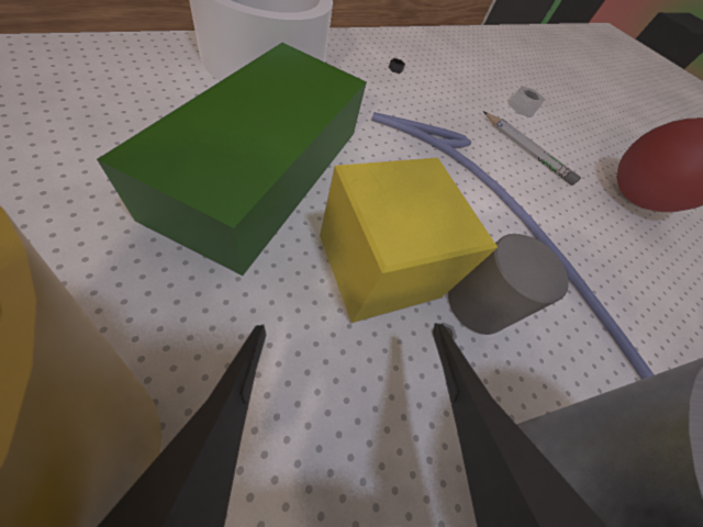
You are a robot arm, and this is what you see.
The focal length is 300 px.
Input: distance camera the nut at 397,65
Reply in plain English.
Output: That's 27.0cm.
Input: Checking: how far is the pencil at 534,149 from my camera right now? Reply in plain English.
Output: The depth is 24.7cm.
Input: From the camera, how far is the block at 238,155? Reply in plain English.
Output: I'd say 12.9cm.
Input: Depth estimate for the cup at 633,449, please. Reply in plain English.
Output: Maybe 6.3cm.
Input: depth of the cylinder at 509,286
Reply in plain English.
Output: About 12.0cm.
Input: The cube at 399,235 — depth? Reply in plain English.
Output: That's 10.7cm.
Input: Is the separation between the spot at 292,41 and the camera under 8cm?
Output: nope
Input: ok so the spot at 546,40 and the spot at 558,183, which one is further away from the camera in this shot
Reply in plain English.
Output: The spot at 546,40 is further away.
